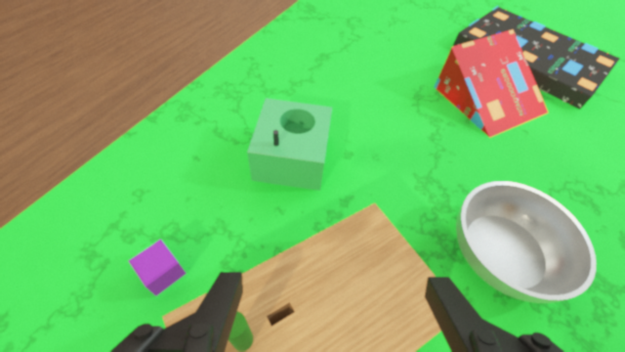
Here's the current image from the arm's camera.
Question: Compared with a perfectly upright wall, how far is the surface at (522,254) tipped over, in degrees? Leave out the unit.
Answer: 90

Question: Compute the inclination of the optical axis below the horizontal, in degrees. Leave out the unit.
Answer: 53

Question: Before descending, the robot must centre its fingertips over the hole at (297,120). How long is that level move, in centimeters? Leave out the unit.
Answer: 18.4

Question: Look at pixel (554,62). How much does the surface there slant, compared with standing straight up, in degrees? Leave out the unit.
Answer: 90

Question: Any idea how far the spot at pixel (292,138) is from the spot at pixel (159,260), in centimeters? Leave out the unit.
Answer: 14.5

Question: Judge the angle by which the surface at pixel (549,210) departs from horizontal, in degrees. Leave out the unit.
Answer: 81

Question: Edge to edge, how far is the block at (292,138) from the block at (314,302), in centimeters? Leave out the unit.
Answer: 5.8

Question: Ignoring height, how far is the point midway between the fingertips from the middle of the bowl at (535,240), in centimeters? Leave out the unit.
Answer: 18.3

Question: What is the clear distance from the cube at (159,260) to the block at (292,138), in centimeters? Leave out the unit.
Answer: 9.4

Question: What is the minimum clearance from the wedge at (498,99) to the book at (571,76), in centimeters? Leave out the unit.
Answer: 0.9

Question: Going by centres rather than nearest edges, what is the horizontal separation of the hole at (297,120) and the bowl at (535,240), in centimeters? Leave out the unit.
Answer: 21.3

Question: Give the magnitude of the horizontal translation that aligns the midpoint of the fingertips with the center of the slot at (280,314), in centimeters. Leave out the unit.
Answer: 2.3

